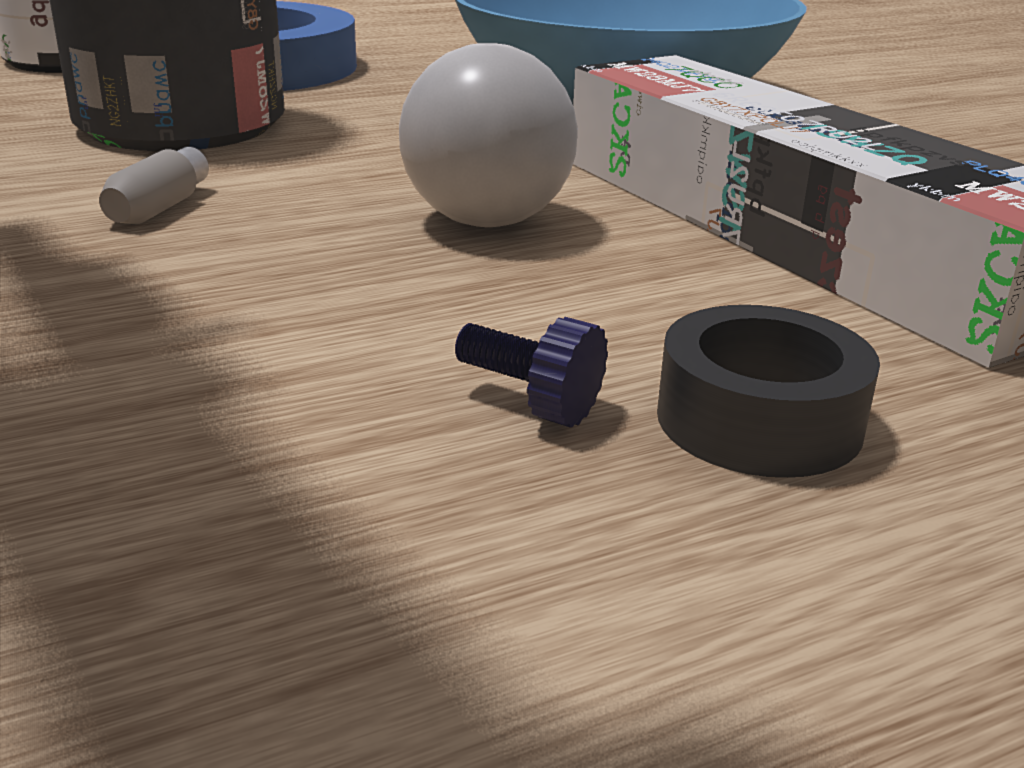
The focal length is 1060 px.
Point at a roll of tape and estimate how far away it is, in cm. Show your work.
Position in the image: (761, 410)
Edge pixels: (661, 377), (871, 405)
Size in the image = sqrt((871 - 661)^2 + (405 - 377)^2) = 212 px
True size ≈ 4.5 cm
Depth = focal length * true size / size in the image = 1060 * 4.5 / 212 = 22.5 cm
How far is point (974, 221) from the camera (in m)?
0.268
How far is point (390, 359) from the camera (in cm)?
27.1
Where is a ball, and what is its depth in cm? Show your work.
Position in the image: (488, 135)
Edge pixels: (488, 43), (488, 226)
Size in the image = 226 - 43 = 183 px
True size ≈ 5.6 cm
Depth = focal length * true size / size in the image = 1060 * 5.6 / 183 = 32.4 cm
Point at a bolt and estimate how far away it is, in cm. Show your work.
Position in the image: (547, 365)
Edge pixels: (457, 338), (601, 381)
Size in the image = sqrt((601 - 457)^2 + (381 - 338)^2) = 150 px
True size ≈ 3.5 cm
Depth = focal length * true size / size in the image = 1060 * 3.5 / 150 = 24.7 cm
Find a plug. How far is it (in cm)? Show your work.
Position in the image: (152, 185)
Edge pixels: (142, 160), (165, 208)
Size in the image = sqrt((165 - 142)^2 + (208 - 160)^2) = 53 px
True size ≈ 1.7 cm
Depth = focal length * true size / size in the image = 1060 * 1.7 / 53 = 34.0 cm
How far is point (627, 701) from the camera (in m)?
0.170
